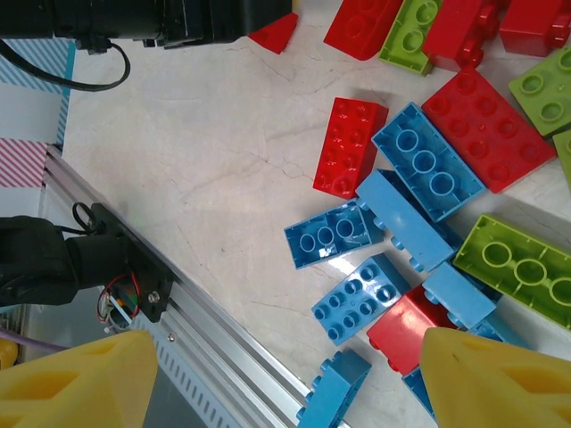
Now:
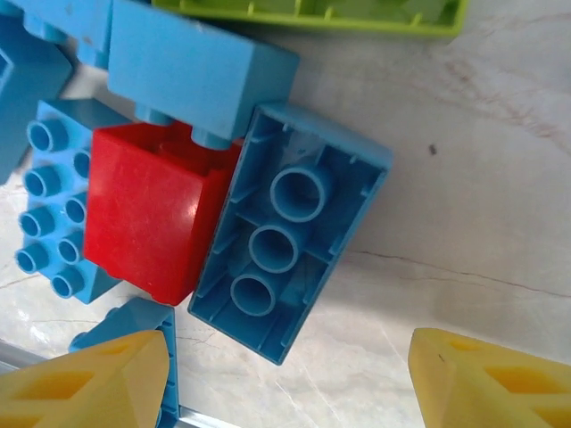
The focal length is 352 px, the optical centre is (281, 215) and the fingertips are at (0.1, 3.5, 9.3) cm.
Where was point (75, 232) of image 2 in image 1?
[354, 314]
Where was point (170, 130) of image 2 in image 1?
[436, 308]
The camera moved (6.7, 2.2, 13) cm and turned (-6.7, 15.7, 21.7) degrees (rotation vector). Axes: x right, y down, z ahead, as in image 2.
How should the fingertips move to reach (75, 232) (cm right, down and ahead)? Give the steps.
Match in image 1: (354, 314)
Lens distortion: small
Without the rotation = (354, 314) rotated by (6.7, -15.7, -21.7) degrees = (280, 255)
Shift in x = 280 − 75 = 205 px
Pixels from centre = 280 − 281 = -1 px
Depth = (focal length × move right − pixels from centre × move ahead) ÷ shift = (352 × 6.7 − (-1) × 13) ÷ 205 = (2358.4 − (-13)) ÷ 205 = 2371.4 ÷ 205 = 11.6 cm
Right of the camera = (x − centre x) × depth ÷ focal length = (75 − 281) × 11.6 ÷ 352 = -6.8 cm
Down from the camera = (y − centre y) × depth ÷ focal length = (232 − 215) × 11.6 ÷ 352 = 0.6 cm
From the fingertips = (right, down, depth) − fingertips = (-6.8, 0.6, 11.6) − (0.1, 3.5, 9.3) = (-6.9, -2.9, 2.3) cm
Between the fingers? no
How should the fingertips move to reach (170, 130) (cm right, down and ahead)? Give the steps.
Match in image 1: (436, 308)
Lens distortion: small
Without the rotation = (436, 308) rotated by (6.7, -15.7, -21.7) degrees = (345, 220)
Shift in x = 345 − 170 = 175 px
Pixels from centre = 345 − 281 = 64 px
Depth = (focal length × move right − pixels from centre × move ahead) ÷ shift = (352 × 6.7 − 64 × 13) ÷ 175 = (2358.4 − 832) ÷ 175 = 1526.4 ÷ 175 = 8.7 cm
Right of the camera = (x − centre x) × depth ÷ focal length = (170 − 281) × 8.7 ÷ 352 = -2.7 cm
Down from the camera = (y − centre y) × depth ÷ focal length = (130 − 215) × 8.7 ÷ 352 = -2.1 cm
From the fingertips = (right, down, depth) − fingertips = (-2.7, -2.1, 8.7) − (0.1, 3.5, 9.3) = (-2.8, -5.6, -0.6) cm
Between the fingers? no
